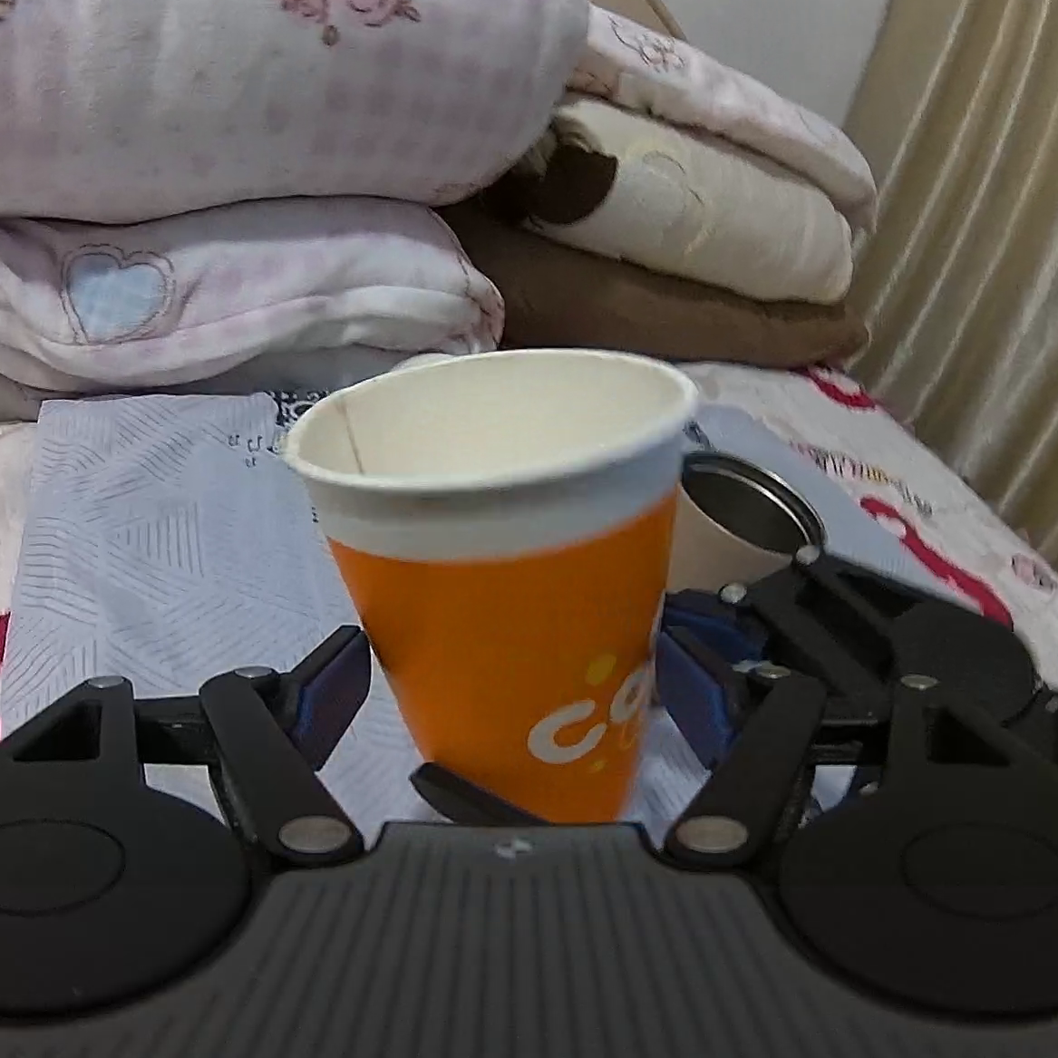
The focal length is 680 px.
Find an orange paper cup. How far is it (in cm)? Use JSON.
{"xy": [498, 499], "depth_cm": 10.2}
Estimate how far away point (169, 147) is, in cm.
29.0
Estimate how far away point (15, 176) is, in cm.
25.1
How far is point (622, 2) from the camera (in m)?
0.83
